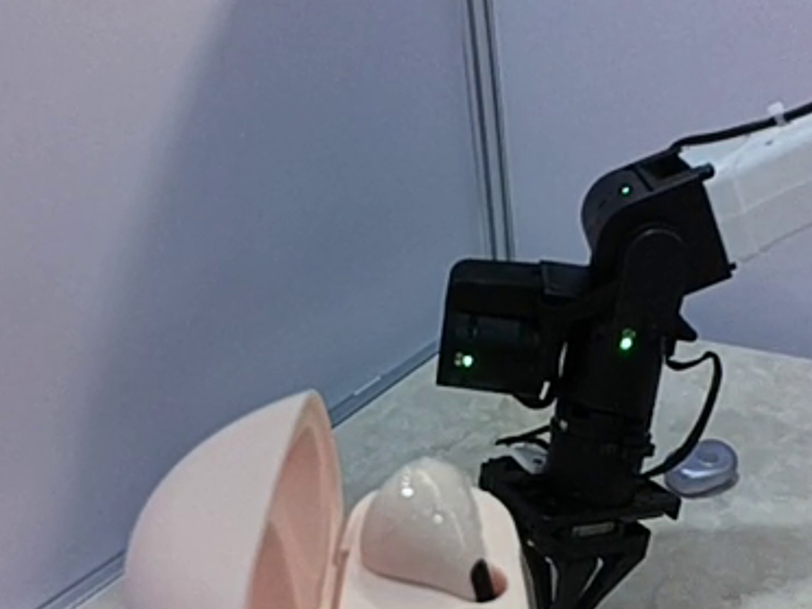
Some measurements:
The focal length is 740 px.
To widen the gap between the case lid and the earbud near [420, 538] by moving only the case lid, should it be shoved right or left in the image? left
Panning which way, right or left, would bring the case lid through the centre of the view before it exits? left
